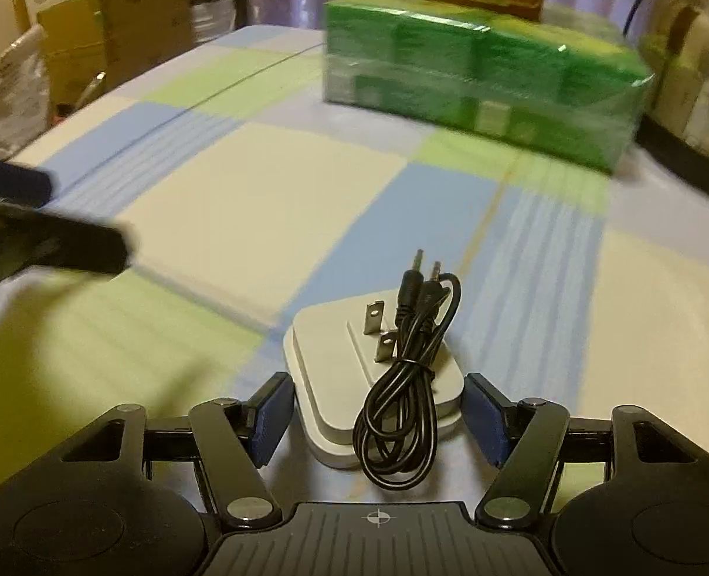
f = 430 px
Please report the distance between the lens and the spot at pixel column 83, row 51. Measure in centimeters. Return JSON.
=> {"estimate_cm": 80.5}
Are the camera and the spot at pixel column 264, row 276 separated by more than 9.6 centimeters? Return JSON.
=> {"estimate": true}
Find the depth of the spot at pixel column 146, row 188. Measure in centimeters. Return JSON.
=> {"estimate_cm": 27.8}
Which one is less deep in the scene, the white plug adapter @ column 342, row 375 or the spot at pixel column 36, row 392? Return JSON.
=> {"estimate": "white plug adapter @ column 342, row 375"}
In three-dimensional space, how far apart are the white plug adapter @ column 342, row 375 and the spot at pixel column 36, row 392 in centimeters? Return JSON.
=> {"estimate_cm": 15.6}
